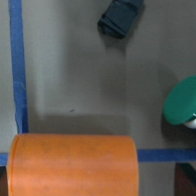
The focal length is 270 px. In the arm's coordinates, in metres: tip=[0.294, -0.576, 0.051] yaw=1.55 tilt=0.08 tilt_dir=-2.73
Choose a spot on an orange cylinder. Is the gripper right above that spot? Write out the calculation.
Orange cylinder: at (73, 170)
Going straight down, the gripper lands at: (88, 171)
Error right in the picture: about -0.009 m
Error up in the picture: about 0.002 m
Picture right, in the arm's axes = (cos(yaw), sin(yaw)) = (cos(1.55), sin(1.55)) = (0.021, 1.000)
Picture up, in the arm's axes = (-sin(yaw), cos(yaw)) = (-1.000, 0.021)
Move = error right * picture right + error up * picture up = -0.009 * (0.021, 1.000) + 0.002 * (-1.000, 0.021) = (-0.002, -0.009) m
Target = tip + move = (0.294, -0.576) + (-0.002, -0.009) = (0.292, -0.585) m
Length of the move = sqrt((-0.002)^2 + (-0.009)^2) = 0.009 m
Lined up (within 0.02 m)? 0.009 < 0.02, so yes
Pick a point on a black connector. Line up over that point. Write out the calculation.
Black connector: at (121, 19)
Going straight down, the gripper lands at: (88, 171)
Error right in the picture: about 0.025 m
Error up in the picture: about 0.093 m
Picture right, in the arm's axes = (cos(yaw), sin(yaw)) = (cos(1.55), sin(1.55)) = (0.021, 1.000)
Picture up, in the arm's axes = (-sin(yaw), cos(yaw)) = (-1.000, 0.021)
Move = error right * picture right + error up * picture up = 0.025 * (0.021, 1.000) + 0.093 * (-1.000, 0.021) = (-0.092, 0.027) m
Target = tip + move = (0.294, -0.576) + (-0.092, 0.027) = (0.202, -0.549) m
Length of the move = sqrt((-0.092)^2 + 0.027^2) = 0.096 m
Lined up before moving (within 0.02 m)? 0.096 >= 0.02, so no
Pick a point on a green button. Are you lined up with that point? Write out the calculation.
Green button: at (189, 102)
Going straight down, the gripper lands at: (88, 171)
Error right in the picture: about 0.065 m
Error up in the picture: about 0.037 m
Picture right, in the arm's axes = (cos(yaw), sin(yaw)) = (cos(1.55), sin(1.55)) = (0.021, 1.000)
Picture up, in the arm's axes = (-sin(yaw), cos(yaw)) = (-1.000, 0.021)
Move = error right * picture right + error up * picture up = 0.065 * (0.021, 1.000) + 0.037 * (-1.000, 0.021) = (-0.036, 0.066) m
Target = tip + move = (0.294, -0.576) + (-0.036, 0.066) = (0.258, -0.510) m
Length of the move = sqrt((-0.036)^2 + 0.066^2) = 0.075 m
Lined up (within 0.02 m)? 0.075 >= 0.02, so no
